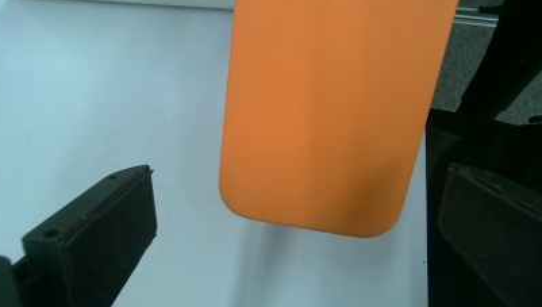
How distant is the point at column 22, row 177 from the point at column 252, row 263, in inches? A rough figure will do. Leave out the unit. 7
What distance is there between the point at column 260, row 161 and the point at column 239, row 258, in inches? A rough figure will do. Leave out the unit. 3
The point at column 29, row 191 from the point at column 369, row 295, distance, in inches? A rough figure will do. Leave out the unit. 9
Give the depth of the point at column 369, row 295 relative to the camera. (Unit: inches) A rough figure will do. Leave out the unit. 6
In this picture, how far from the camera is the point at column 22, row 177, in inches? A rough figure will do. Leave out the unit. 8
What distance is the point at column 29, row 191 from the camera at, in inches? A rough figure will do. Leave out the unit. 8
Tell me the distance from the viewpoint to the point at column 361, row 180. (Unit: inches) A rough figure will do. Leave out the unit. 4
